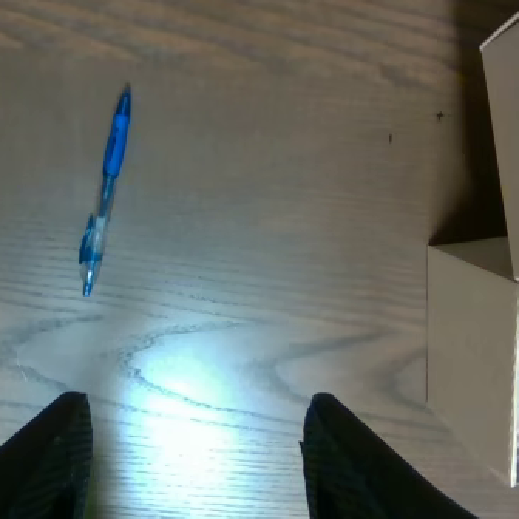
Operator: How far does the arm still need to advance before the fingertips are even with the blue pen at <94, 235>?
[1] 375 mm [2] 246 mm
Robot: [2]
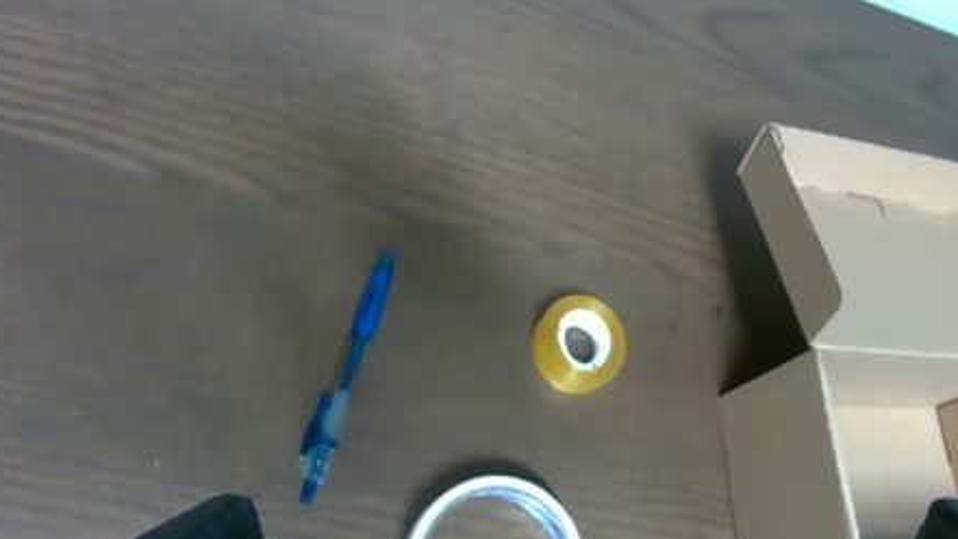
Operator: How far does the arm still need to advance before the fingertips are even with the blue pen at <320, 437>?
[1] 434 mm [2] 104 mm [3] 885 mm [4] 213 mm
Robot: [4]
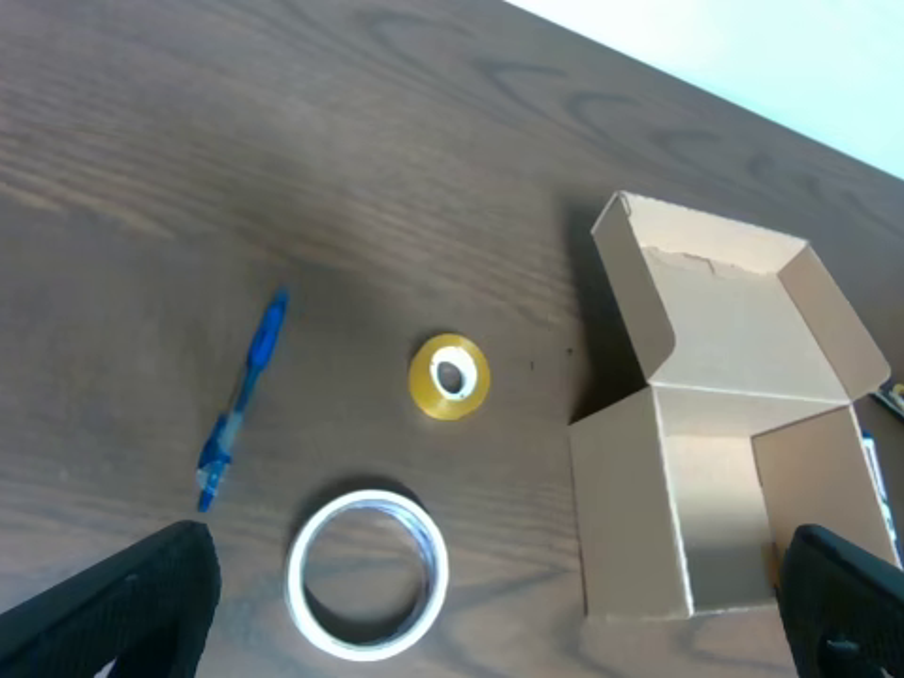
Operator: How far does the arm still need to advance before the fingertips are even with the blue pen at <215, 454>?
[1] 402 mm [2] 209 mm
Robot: [2]
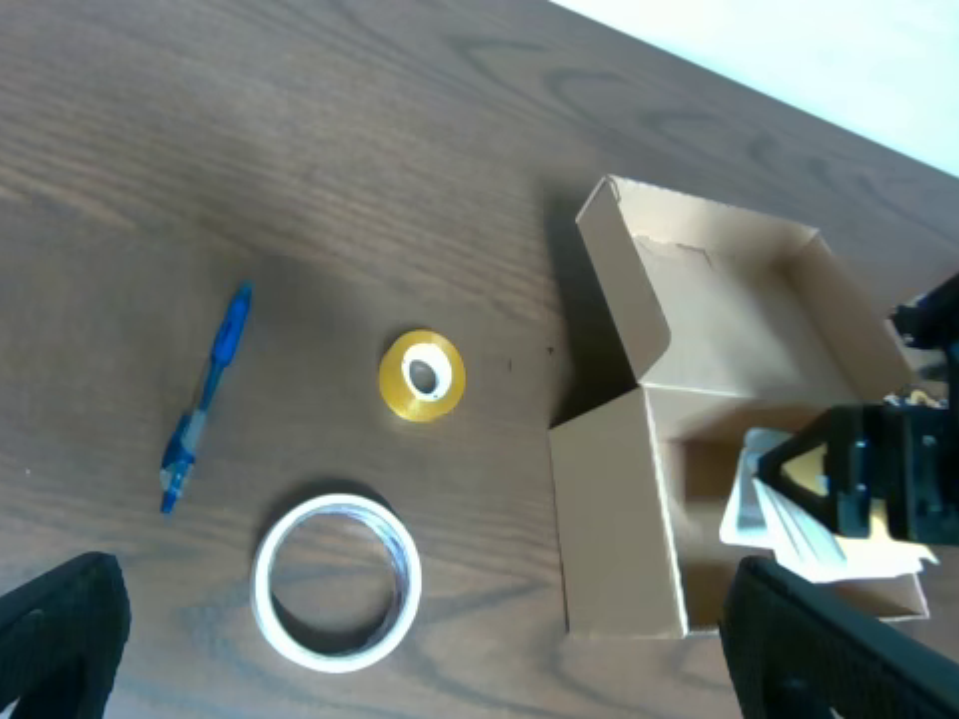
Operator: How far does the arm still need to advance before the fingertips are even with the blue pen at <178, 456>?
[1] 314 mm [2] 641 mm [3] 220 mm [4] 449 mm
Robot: [3]
